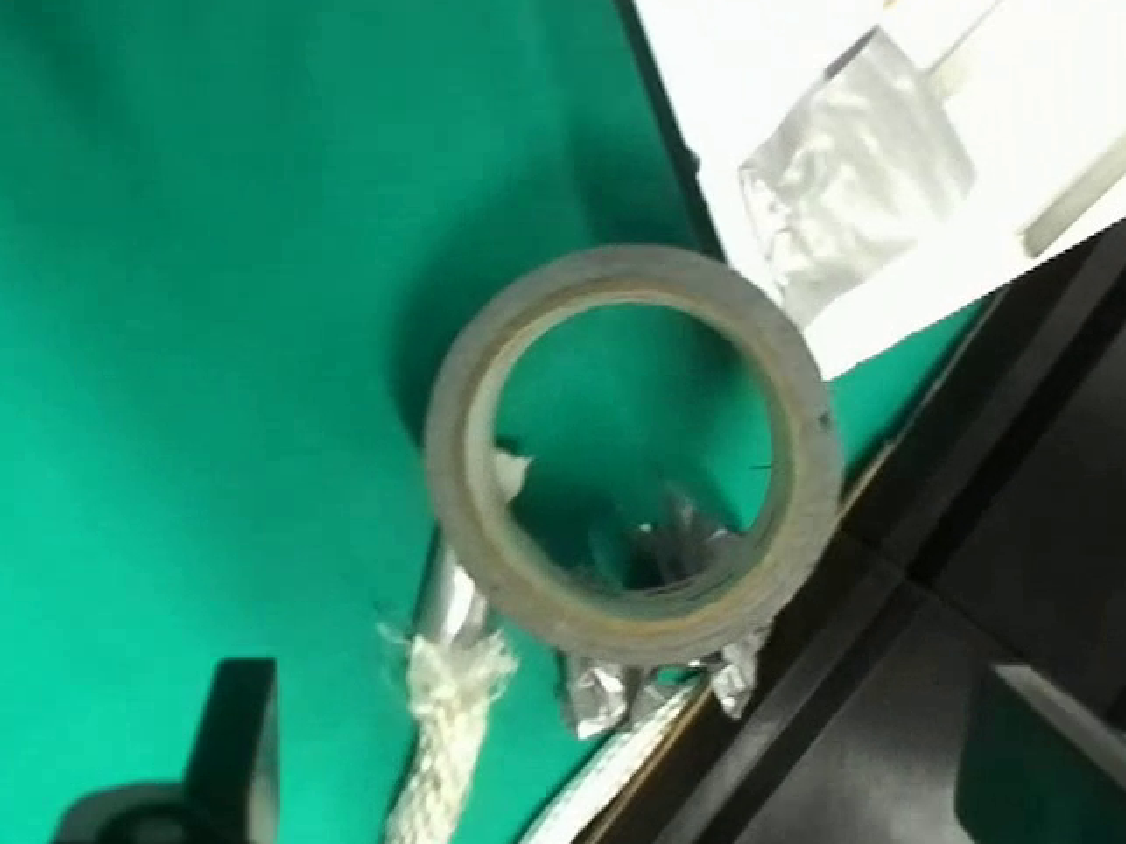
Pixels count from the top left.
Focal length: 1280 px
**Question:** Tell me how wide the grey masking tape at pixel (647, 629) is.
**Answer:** 100 mm

